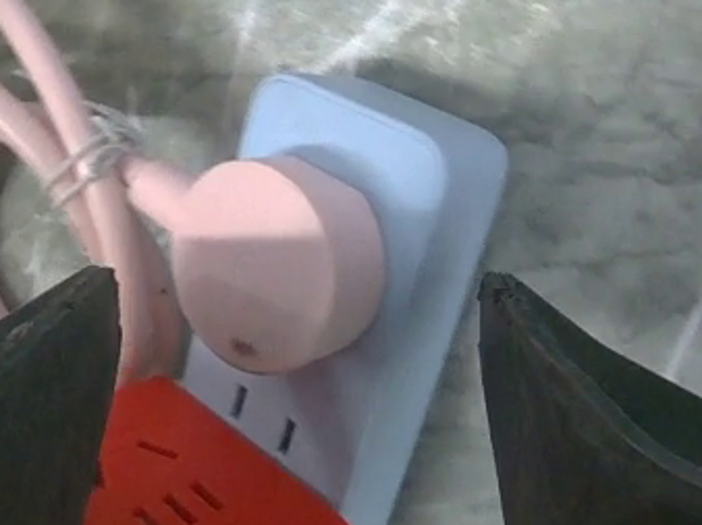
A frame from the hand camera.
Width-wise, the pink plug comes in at 0.04 m.
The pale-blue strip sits 0.16 m from the camera.
